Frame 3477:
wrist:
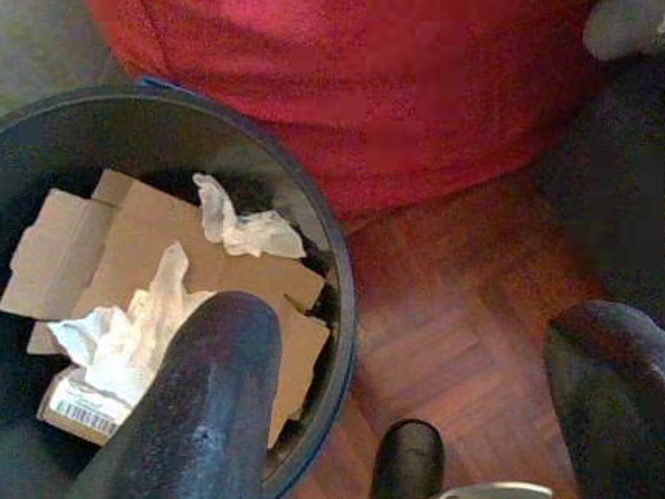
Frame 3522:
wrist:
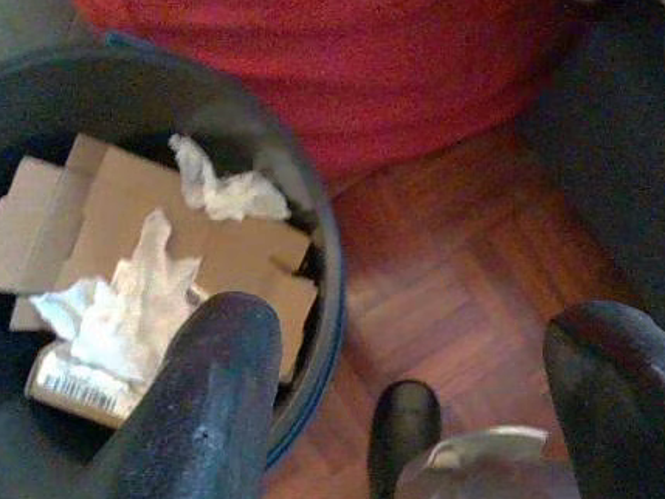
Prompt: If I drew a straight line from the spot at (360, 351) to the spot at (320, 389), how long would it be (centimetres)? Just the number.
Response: 23.8

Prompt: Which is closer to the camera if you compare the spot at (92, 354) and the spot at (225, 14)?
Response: spot at (225, 14)

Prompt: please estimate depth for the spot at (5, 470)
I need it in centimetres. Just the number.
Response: 39.3

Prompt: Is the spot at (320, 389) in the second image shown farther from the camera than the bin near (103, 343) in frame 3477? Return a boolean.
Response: False

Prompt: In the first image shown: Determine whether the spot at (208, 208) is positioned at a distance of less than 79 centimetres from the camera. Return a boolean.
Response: True

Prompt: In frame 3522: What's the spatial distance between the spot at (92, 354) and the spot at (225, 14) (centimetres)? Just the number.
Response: 27.5

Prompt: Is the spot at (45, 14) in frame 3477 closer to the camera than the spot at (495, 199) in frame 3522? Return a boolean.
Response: True

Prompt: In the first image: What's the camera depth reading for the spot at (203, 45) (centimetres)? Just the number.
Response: 37.3

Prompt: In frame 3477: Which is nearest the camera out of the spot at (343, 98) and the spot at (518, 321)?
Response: spot at (343, 98)

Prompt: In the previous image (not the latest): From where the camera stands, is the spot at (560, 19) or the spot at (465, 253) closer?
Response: spot at (560, 19)

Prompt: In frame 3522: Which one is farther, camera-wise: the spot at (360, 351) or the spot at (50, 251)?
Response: spot at (360, 351)

